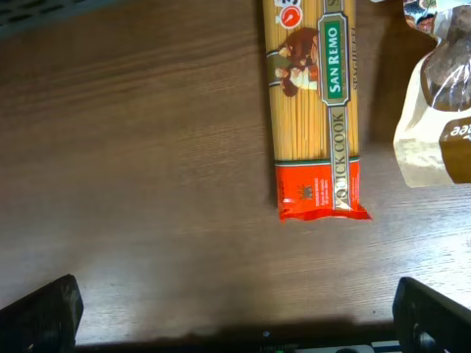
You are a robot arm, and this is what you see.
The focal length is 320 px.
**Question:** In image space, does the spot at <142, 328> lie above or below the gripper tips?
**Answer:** below

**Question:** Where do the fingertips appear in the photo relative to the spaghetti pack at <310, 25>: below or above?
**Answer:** below

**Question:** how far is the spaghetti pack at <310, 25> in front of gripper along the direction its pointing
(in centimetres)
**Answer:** 24.2 centimetres

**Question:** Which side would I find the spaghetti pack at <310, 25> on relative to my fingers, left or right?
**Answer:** right

